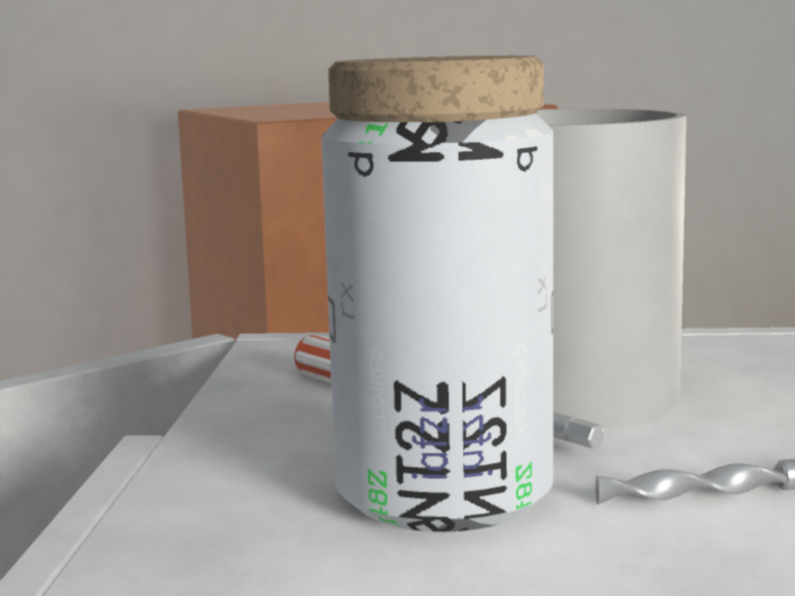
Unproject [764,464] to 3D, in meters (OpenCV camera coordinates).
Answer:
(0.113, 0.051, 0.376)

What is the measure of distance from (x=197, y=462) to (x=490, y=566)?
0.12 meters

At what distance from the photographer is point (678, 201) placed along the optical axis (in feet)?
1.36

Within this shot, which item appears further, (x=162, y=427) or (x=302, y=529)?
(x=162, y=427)

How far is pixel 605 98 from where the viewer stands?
328.3 centimetres

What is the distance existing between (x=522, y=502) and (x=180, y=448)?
0.425ft

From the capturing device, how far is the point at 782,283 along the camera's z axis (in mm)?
3524

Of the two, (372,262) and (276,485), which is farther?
(276,485)

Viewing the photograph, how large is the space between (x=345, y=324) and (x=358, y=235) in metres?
0.03

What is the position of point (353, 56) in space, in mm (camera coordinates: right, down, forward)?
(-113, -616, 3100)

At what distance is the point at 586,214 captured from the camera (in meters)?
0.40

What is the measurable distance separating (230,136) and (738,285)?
181.9 centimetres

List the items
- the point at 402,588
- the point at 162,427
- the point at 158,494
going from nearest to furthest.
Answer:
the point at 402,588, the point at 158,494, the point at 162,427

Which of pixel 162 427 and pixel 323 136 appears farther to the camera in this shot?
pixel 162 427

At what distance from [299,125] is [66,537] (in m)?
1.83

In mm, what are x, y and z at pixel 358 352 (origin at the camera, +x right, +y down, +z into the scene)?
(-10, 14, 325)

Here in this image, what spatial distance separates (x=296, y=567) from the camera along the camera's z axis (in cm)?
31.2

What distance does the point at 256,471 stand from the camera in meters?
0.38

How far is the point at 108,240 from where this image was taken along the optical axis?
3.05m

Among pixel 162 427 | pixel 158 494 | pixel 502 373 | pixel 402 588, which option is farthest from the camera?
pixel 162 427

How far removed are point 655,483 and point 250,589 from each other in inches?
4.75

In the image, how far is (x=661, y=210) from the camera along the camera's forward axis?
40.8cm

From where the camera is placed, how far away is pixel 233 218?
2.27m
